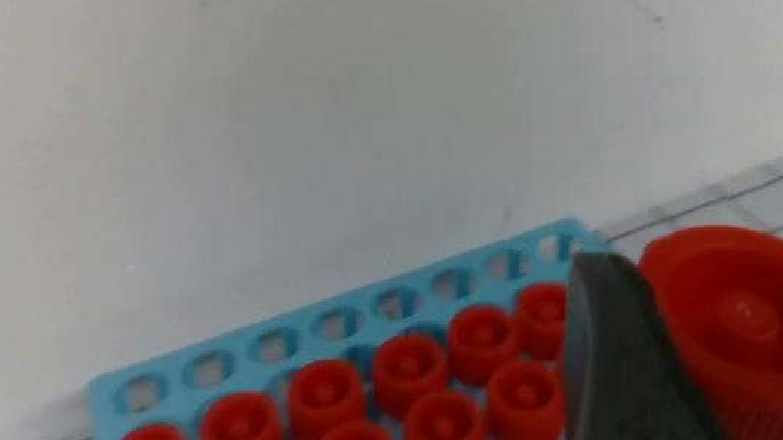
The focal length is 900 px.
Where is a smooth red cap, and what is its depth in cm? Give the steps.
Pixel: (482, 338)
Edge pixels: (448, 345), (518, 345)
Size in pixels = 518 - 448 = 70 px
Actual size: about 2.7 cm
Depth = focal length * actual size / size in pixels = 900 * 2.7 / 70 = 34.7 cm
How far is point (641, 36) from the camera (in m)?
0.550
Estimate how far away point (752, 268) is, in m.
0.121
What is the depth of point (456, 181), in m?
0.528
